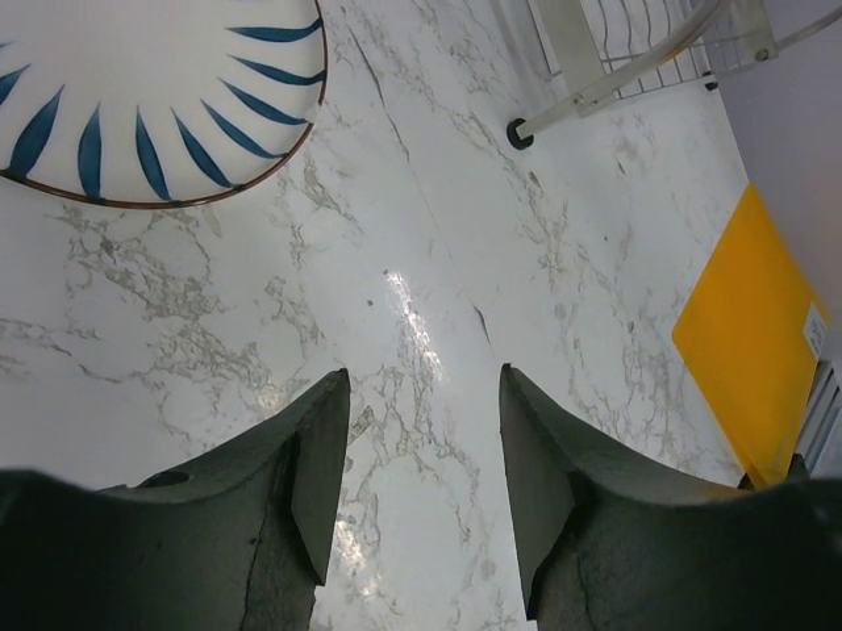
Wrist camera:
lateral correction for the striped plate at pixel column 150, row 104: Left.
the striped plate at pixel column 150, row 104 depth (from camera): 24.0 cm.
range to the steel dish rack at pixel column 667, row 45 from gripper tips: 26.8 cm.
